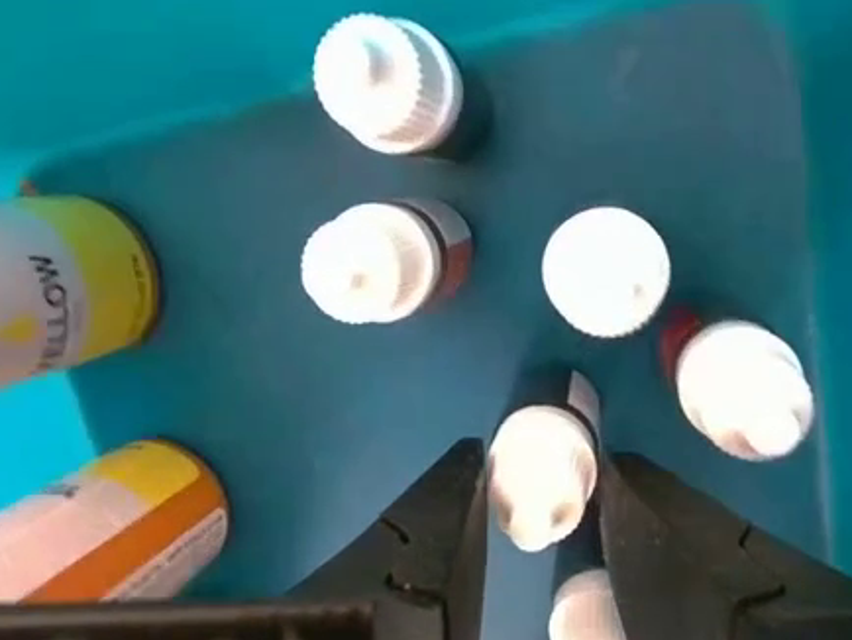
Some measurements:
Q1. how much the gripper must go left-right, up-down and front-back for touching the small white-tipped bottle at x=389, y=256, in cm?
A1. left by 2, then up by 4, then back by 1

